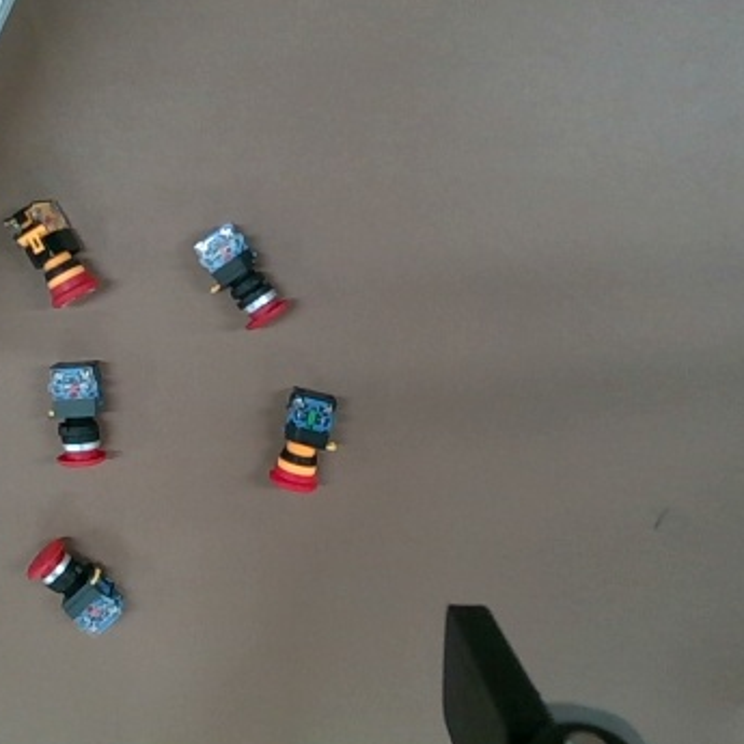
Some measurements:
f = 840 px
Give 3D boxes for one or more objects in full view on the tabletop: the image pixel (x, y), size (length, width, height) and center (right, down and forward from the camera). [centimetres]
small toy robot figure: [44, 231]; [7.6, 3.7, 3.5]; [-23.2, -8.8, 58.8] cm
small toy robot figure: [225, 253]; [7.9, 3.7, 2.8]; [-9.8, -7.0, 61.7] cm
small toy robot figure: [74, 389]; [8.0, 3.6, 2.8]; [-22.3, 3.1, 61.9] cm

